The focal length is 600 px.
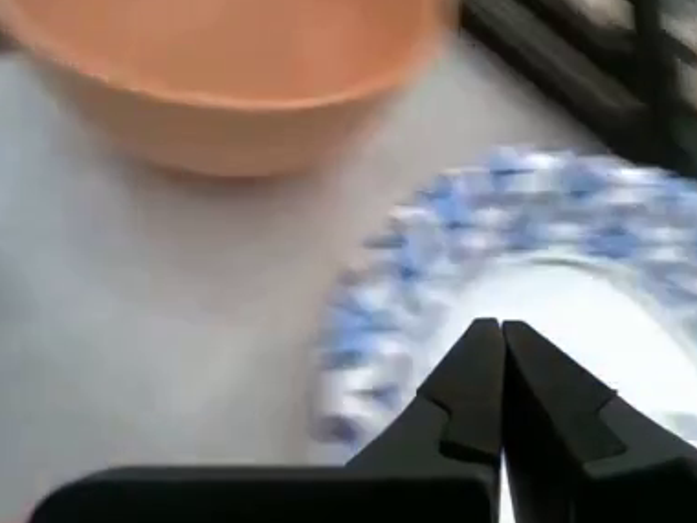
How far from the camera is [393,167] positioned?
0.874ft

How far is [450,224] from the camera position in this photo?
0.188 meters

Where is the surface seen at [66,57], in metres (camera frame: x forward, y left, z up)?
(0.161, 0.071, 0.052)

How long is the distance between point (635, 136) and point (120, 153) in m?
0.229

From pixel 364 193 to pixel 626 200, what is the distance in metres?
0.108

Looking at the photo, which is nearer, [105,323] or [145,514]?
[145,514]

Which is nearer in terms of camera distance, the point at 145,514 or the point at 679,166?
the point at 145,514

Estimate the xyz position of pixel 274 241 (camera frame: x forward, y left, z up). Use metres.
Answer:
(0.237, 0.028, 0.008)

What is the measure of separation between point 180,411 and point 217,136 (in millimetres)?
88

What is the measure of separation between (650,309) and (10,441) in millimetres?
222

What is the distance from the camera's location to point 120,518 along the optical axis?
3.7cm

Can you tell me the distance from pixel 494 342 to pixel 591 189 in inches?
5.53

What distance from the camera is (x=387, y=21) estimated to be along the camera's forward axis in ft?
0.755

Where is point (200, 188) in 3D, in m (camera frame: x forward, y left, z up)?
(0.241, 0.056, 0.029)

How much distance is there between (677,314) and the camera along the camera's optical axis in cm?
21.7

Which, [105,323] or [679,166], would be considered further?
[679,166]

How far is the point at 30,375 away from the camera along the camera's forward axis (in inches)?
7.82

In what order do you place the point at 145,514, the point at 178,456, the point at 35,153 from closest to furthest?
the point at 145,514
the point at 178,456
the point at 35,153

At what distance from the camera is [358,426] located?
142mm

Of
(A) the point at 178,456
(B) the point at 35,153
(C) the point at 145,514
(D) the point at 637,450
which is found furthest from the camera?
(B) the point at 35,153

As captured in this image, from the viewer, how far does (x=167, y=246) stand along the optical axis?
0.227 metres

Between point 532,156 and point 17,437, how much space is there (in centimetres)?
18.5

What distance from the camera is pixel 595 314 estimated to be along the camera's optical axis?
8.65 inches
